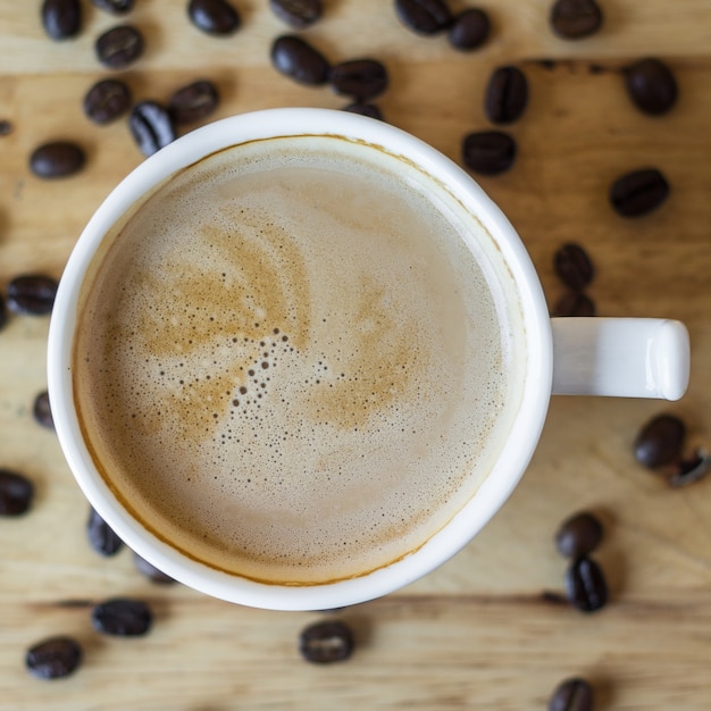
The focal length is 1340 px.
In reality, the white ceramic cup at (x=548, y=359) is 8.0cm wide.
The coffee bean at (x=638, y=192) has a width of 0.9cm.
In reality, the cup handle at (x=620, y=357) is 1.3cm wide.
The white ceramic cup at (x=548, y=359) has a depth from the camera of 22.3cm.
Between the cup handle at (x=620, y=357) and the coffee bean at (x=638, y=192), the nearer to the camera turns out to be the cup handle.
